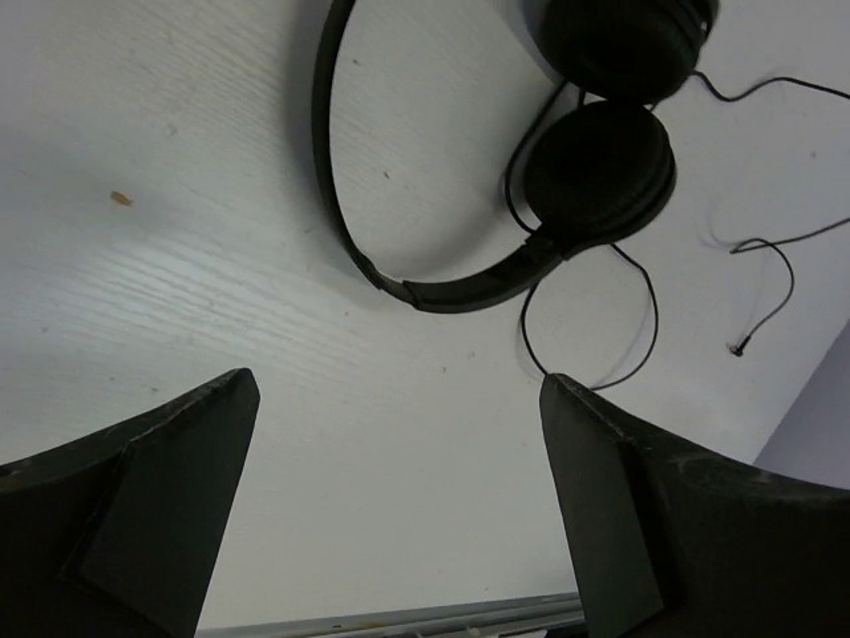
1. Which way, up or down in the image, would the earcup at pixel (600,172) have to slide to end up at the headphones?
up
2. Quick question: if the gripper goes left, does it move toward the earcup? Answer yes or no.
No
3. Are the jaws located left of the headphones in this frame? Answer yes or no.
Yes
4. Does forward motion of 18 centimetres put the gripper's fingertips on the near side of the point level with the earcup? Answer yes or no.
No
